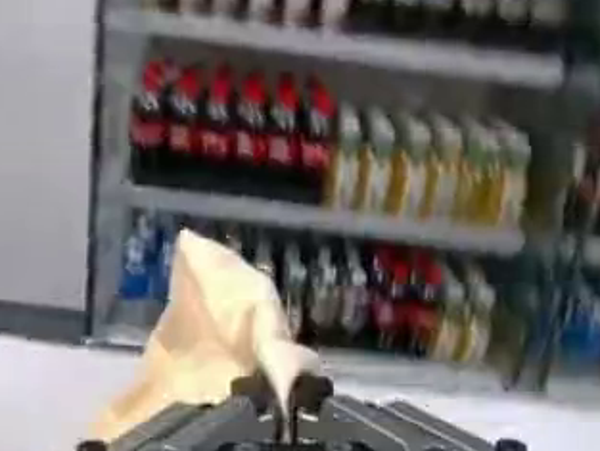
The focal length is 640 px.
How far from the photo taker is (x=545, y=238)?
53.46 inches

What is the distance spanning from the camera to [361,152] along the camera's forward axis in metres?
1.371

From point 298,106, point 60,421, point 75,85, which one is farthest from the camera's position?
point 75,85

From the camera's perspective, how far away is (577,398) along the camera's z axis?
1446 mm

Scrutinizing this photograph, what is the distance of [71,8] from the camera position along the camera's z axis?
179.6cm

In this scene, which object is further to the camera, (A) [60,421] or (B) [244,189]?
(B) [244,189]

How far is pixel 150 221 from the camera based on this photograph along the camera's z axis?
5.169 feet

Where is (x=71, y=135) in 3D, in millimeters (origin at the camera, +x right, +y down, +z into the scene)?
(-710, -279, 1909)

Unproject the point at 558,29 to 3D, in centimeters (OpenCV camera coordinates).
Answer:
(52.8, -40.2, 135.3)

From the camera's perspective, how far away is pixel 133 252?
1.421 m

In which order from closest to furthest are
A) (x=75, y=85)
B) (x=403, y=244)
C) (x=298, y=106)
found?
(x=298, y=106) → (x=403, y=244) → (x=75, y=85)

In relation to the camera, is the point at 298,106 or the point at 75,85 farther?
the point at 75,85

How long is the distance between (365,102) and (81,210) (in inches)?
38.33

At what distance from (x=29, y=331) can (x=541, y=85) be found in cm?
162.8

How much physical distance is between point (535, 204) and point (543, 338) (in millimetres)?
288

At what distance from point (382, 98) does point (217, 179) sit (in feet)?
1.691

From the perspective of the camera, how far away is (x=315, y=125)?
1340 mm

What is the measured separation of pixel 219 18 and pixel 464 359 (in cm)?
93.7

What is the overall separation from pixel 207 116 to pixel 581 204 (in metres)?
0.768

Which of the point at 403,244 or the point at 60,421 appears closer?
the point at 60,421

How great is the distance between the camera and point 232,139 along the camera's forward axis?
4.356 feet

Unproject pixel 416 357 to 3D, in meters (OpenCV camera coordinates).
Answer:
(0.264, 0.305, 1.483)

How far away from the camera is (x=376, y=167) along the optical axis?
4.480ft
